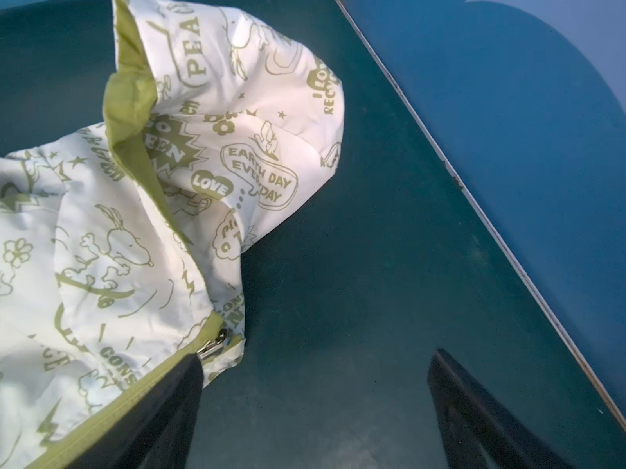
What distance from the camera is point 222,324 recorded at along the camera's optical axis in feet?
0.534

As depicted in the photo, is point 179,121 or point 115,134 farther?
point 179,121

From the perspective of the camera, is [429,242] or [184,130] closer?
[184,130]

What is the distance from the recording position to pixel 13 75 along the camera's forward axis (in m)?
0.260

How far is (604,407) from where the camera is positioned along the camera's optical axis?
21.4cm

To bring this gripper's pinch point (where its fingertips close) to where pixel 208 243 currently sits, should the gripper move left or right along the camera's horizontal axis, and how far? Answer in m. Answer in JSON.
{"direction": "left", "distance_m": 0.073}

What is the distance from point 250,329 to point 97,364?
0.093m

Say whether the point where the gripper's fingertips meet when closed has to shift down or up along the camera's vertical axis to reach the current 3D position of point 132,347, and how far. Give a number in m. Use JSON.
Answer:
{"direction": "down", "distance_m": 0.020}

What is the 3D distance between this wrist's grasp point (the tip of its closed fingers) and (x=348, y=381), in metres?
0.123

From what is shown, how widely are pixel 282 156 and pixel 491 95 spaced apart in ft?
0.670

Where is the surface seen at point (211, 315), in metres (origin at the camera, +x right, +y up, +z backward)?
(-0.062, -0.045, -0.163)

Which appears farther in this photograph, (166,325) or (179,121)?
(179,121)

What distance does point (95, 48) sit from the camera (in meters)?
0.278

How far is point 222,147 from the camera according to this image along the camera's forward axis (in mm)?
201

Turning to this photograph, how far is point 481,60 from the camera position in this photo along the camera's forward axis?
235 millimetres

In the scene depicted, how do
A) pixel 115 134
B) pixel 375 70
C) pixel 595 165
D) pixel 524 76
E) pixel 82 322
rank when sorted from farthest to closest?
pixel 375 70
pixel 524 76
pixel 595 165
pixel 82 322
pixel 115 134

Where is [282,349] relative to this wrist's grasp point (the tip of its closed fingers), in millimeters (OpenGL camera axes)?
(-21, -37, -108)

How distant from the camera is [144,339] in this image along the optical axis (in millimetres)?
163

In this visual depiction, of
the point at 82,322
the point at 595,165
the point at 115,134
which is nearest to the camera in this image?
the point at 115,134

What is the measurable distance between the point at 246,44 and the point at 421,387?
259mm

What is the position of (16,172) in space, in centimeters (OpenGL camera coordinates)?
(-21.4, 4.2, -18.5)

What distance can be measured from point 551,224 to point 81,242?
0.357 meters

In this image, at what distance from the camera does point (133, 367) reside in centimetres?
16.0

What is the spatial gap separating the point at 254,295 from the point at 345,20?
33.5 cm

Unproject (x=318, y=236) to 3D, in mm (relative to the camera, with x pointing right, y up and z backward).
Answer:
(5, -1, -236)

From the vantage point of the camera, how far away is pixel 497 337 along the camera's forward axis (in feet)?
0.730

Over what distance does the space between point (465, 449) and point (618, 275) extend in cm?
22.6
